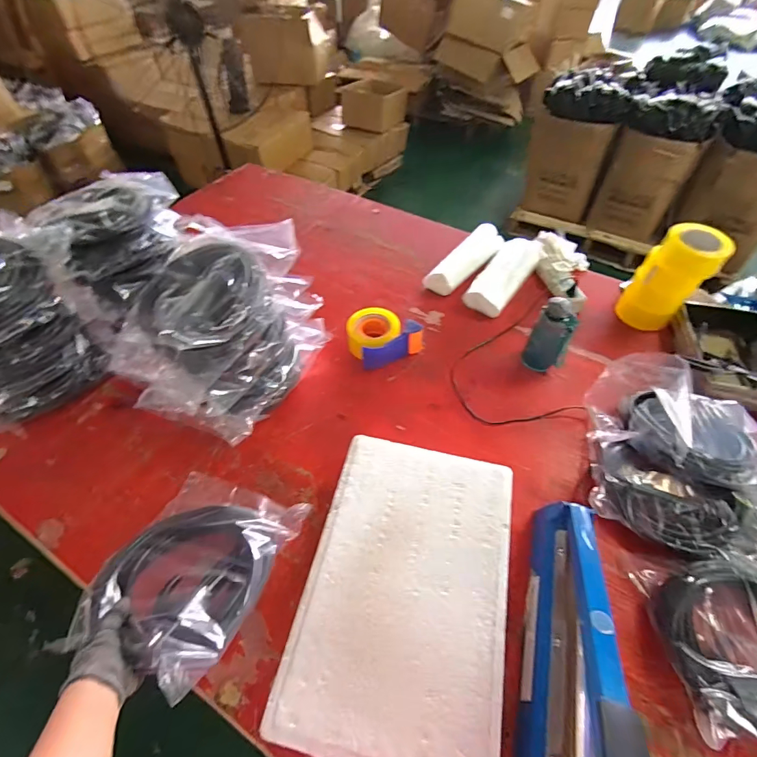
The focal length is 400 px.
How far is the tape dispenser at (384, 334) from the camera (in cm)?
92.9
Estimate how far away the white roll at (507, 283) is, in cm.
107.4
